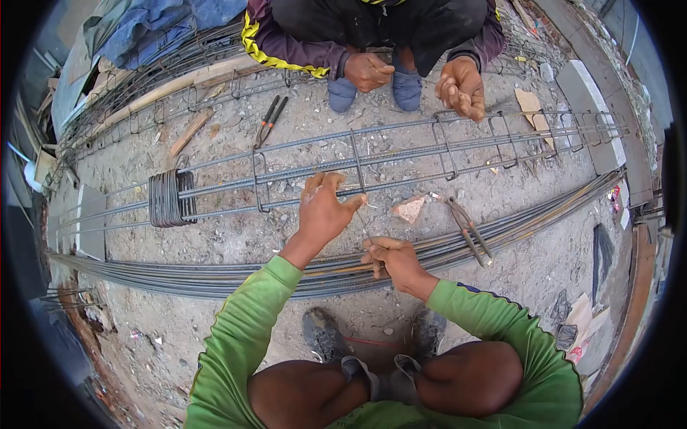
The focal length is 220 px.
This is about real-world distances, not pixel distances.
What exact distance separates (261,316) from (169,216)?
38.3cm

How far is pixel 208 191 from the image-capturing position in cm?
44.9

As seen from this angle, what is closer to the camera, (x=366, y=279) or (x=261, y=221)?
(x=366, y=279)

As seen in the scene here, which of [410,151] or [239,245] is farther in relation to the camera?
[239,245]

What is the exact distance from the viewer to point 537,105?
653 millimetres

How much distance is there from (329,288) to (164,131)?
0.959m

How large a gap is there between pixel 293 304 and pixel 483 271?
574 mm

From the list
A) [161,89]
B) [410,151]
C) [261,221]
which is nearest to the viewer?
[410,151]

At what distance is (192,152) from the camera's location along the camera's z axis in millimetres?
715

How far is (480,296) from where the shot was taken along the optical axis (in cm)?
28.6

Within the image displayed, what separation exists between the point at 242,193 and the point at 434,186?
59.6cm

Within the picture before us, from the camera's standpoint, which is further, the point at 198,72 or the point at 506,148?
the point at 198,72

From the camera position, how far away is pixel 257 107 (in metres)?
0.741

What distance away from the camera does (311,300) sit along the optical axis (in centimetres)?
54.6

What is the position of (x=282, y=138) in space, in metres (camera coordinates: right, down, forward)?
(-0.202, -0.139, 0.697)

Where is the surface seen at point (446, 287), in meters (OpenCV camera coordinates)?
(0.180, 0.187, 0.320)

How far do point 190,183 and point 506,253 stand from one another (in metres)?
0.989

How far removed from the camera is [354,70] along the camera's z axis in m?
0.401

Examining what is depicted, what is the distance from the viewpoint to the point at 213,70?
2.291 feet

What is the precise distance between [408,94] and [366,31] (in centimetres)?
28.3

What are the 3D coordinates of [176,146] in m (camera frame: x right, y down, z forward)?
(-0.687, -0.140, 0.701)

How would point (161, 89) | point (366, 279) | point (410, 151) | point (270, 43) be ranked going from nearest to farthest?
point (270, 43)
point (410, 151)
point (366, 279)
point (161, 89)

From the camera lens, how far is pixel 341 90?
27.51 inches
